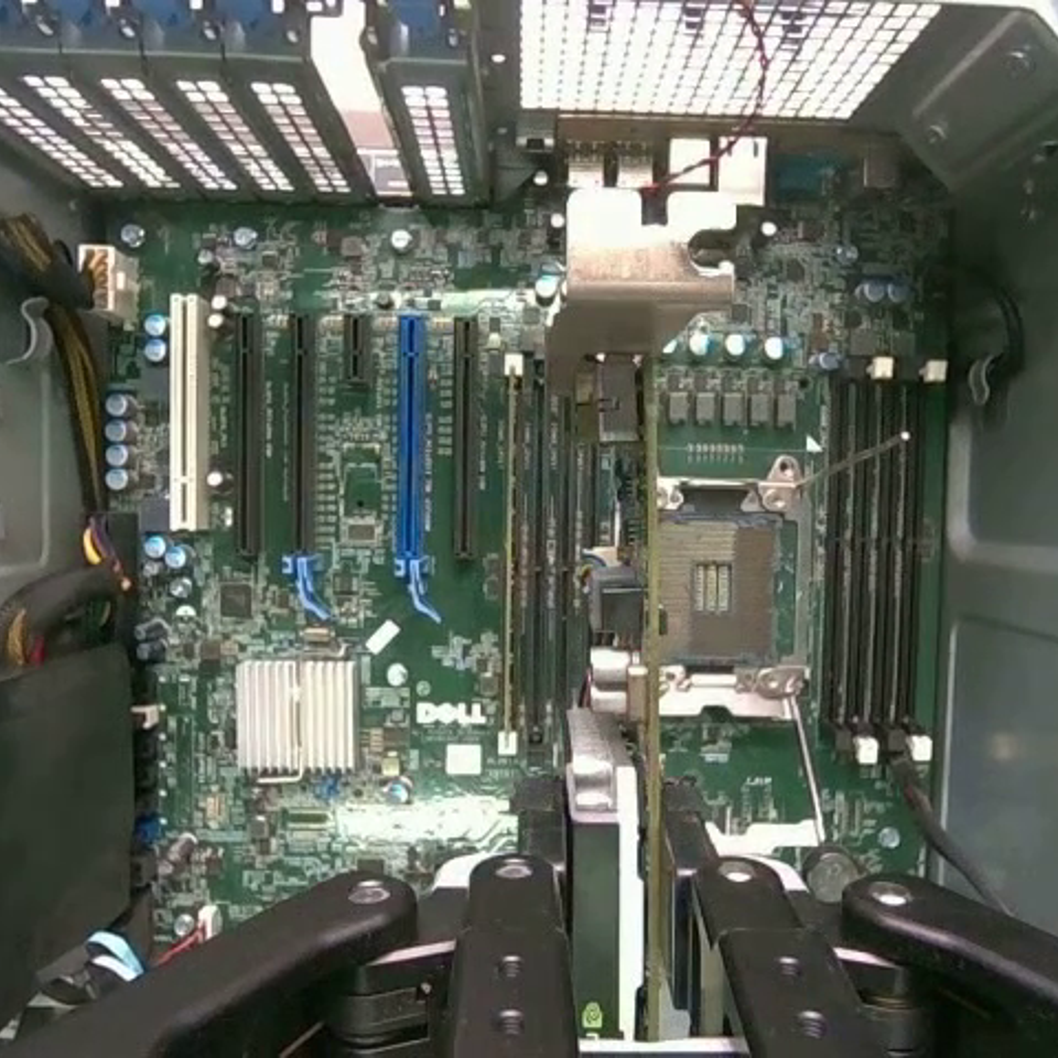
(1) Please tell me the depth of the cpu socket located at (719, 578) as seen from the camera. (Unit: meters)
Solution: Approximately 0.335 meters.
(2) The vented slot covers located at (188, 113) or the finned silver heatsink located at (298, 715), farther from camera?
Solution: The finned silver heatsink.
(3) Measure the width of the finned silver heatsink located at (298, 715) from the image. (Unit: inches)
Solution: It's about 1.8 inches across.
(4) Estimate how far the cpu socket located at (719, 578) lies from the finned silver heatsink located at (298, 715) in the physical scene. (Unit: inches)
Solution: About 6.6 inches.
